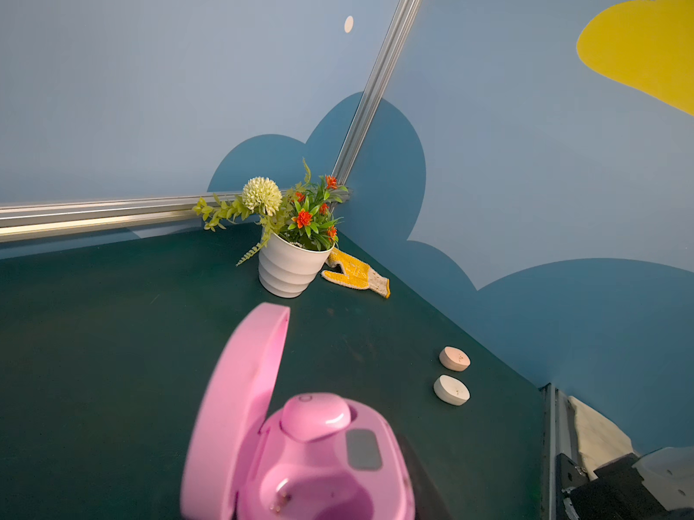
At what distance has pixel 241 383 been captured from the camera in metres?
0.07

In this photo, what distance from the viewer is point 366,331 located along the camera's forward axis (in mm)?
564

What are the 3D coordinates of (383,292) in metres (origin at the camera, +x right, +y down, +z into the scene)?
(0.080, 0.077, 0.689)

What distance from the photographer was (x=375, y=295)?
67.8cm

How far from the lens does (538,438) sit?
558mm

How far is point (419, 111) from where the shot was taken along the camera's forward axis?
743 mm

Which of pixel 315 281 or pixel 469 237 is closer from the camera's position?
pixel 315 281

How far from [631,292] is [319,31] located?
75.3 centimetres

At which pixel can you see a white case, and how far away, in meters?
(450, 390), 0.506 meters

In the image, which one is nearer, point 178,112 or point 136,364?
point 136,364

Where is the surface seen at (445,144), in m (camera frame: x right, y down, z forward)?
(0.223, -0.242, 0.731)

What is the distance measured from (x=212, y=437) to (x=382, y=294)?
25.10 inches

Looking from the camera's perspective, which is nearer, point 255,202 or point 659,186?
point 255,202

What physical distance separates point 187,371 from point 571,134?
76.7 cm

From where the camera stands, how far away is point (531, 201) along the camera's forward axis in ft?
2.21

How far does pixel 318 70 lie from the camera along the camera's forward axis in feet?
2.03

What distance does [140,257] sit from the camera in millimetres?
449

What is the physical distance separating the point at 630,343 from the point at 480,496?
0.47m
